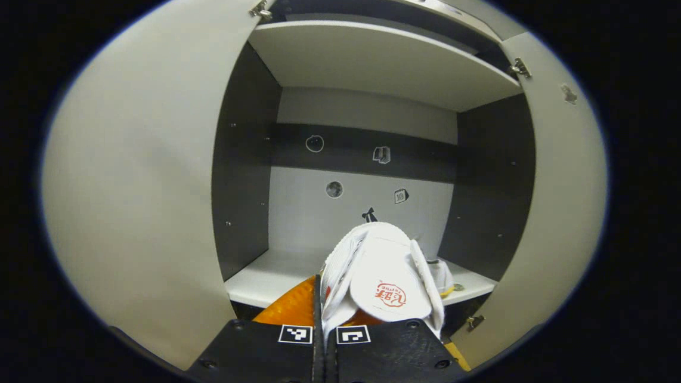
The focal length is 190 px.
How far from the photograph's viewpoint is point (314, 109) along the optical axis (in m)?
0.394

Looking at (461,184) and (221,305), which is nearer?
(221,305)

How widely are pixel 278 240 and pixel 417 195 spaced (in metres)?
0.357

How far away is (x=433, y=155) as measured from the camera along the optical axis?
1.407 ft

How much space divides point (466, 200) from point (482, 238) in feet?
0.395

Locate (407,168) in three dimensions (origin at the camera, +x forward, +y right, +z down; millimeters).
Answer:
(428, 158, -61)

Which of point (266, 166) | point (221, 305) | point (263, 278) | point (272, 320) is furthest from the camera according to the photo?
point (266, 166)

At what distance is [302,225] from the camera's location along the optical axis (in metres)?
0.426

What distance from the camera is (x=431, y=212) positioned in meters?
0.453

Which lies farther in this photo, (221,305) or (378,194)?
(378,194)

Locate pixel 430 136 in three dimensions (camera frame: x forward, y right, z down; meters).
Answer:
(0.419, 0.224, -0.154)

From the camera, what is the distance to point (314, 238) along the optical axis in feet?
1.420

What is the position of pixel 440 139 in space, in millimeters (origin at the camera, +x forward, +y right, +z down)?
(422, 256, -148)

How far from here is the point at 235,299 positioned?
0.188 m

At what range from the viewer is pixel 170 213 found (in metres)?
0.109

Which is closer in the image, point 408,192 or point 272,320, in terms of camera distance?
point 272,320

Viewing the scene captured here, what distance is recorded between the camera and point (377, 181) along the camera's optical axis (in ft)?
1.405

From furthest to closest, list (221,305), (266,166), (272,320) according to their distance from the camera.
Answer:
(266,166)
(221,305)
(272,320)

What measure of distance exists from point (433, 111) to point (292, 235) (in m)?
0.493

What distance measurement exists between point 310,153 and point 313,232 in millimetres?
207

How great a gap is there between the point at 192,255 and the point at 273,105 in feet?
1.121

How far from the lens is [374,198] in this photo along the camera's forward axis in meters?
0.433

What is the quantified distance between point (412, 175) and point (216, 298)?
1.515ft
